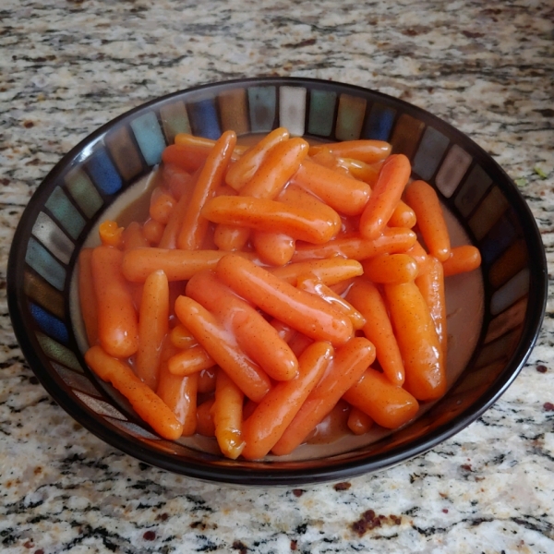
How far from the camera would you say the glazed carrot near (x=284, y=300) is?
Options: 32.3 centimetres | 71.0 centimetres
32.3 centimetres

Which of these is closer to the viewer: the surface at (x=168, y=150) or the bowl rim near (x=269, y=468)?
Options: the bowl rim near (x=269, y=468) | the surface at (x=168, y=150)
the bowl rim near (x=269, y=468)

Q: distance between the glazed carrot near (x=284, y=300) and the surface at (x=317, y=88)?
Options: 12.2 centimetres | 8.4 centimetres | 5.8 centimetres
12.2 centimetres

